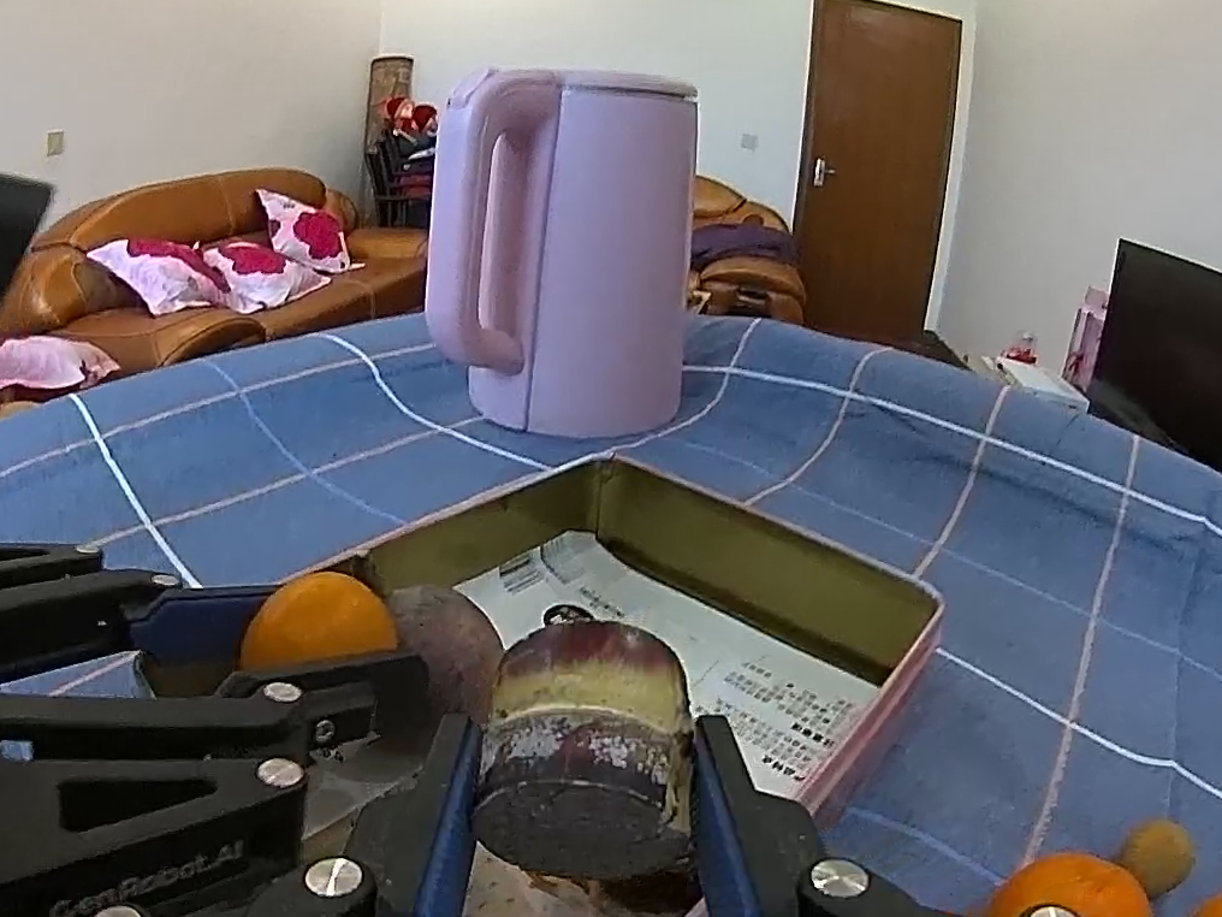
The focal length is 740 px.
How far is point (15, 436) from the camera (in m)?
0.322
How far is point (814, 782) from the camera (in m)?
0.149
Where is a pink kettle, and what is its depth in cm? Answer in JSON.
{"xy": [565, 179], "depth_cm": 35.6}
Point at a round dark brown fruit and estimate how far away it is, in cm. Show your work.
Location: (585, 745)
Edge pixels: (482, 747), (690, 753)
Apparent size = √((690 - 482)² + (753 - 747)²) = 208 px
Physical size ≈ 3.0 cm
Depth = focal length × physical size / apparent size = 740 × 3.0 / 208 = 10.7 cm
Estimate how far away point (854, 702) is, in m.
0.232
